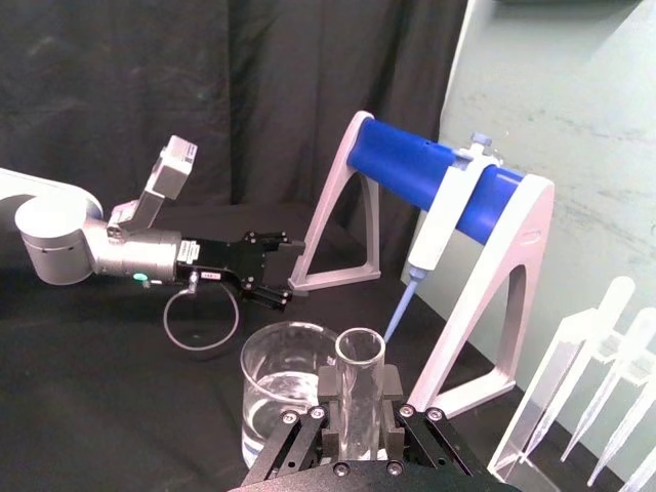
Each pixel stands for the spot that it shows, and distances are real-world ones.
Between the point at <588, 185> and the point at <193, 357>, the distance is 68.3 cm.
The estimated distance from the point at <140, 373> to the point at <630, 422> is 45.7 cm.
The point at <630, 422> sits 29.6 cm from the camera.
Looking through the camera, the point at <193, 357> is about 47.8 cm away.
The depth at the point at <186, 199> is 86.5 cm.
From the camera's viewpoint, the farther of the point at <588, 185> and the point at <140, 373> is the point at <588, 185>.
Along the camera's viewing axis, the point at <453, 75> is 92.8 cm out.
